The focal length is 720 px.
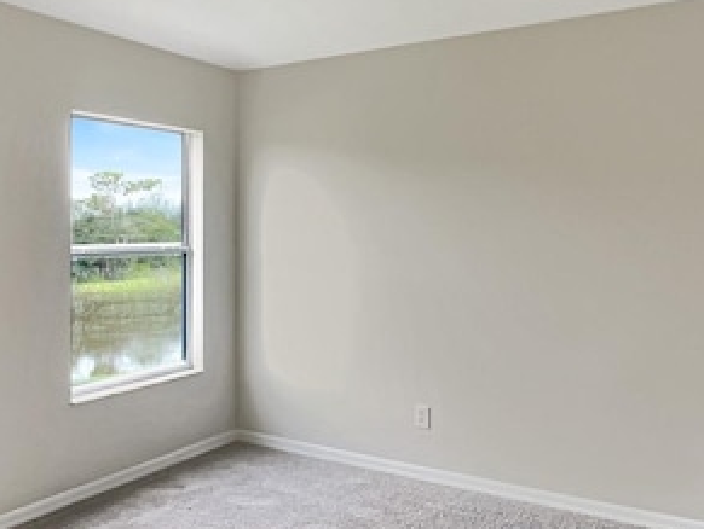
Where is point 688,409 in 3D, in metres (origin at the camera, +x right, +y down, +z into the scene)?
(1.54, 0.67, 3.18)

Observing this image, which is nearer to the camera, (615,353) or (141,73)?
(615,353)

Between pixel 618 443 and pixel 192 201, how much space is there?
2857 millimetres

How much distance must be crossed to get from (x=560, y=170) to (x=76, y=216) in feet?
8.12

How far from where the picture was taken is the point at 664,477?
3.22 metres

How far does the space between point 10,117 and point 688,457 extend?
3474 millimetres

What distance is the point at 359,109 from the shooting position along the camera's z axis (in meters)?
4.24

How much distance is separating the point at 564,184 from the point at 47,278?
2.58 m

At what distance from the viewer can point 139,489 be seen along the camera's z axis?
3826 mm

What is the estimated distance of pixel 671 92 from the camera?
3.26 meters

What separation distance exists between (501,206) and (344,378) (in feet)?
4.56

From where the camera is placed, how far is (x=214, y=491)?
3.76 meters

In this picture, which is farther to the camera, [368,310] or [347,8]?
[368,310]

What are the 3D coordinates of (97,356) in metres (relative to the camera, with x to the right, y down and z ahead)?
(-1.37, 0.52, 3.97)

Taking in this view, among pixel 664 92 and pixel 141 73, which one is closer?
pixel 664 92

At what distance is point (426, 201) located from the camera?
398 cm

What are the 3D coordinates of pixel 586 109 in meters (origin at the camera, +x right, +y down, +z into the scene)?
(1.13, -0.72, 3.48)

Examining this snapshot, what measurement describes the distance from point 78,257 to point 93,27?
1154 millimetres

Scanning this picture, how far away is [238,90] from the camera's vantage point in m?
4.77

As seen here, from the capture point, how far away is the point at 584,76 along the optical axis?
3.49 m

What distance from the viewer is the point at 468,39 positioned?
384 cm
